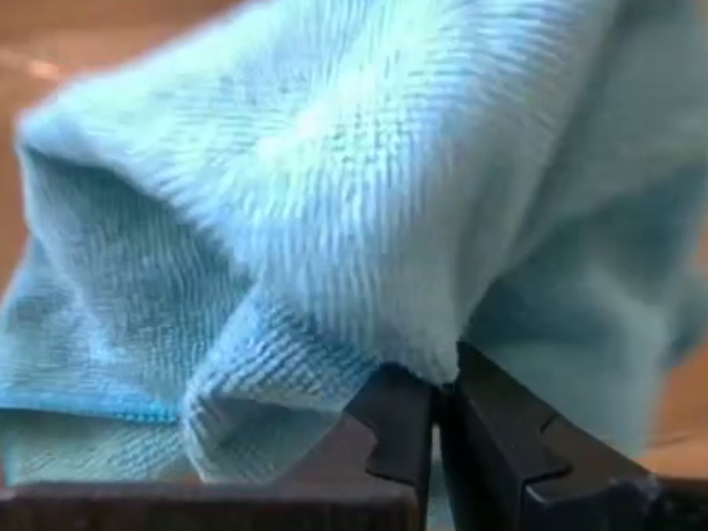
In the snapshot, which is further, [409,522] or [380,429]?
[380,429]

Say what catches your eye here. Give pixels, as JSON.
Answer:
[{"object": "teal towel", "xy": [343, 207]}]

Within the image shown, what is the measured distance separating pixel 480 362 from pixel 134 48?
135 mm

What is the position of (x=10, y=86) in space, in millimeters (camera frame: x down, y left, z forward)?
(-50, 96, 170)

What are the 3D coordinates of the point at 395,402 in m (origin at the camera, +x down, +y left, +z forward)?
(0.018, -0.005, 0.078)

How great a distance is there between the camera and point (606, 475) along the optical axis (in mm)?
60

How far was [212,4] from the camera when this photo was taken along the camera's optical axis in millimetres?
167

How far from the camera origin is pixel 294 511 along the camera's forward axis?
0.035 metres

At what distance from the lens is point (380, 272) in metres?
0.089

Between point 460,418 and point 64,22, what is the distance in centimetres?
15.6

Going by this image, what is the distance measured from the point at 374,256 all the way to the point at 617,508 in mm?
54

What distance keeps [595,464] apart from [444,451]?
30mm

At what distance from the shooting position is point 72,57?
169 mm

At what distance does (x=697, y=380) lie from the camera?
0.182m

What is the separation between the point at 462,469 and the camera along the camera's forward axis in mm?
80

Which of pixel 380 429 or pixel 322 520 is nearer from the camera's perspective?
pixel 322 520

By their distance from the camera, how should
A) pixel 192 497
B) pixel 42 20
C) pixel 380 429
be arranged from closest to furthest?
pixel 192 497 → pixel 380 429 → pixel 42 20

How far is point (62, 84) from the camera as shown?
0.170 metres
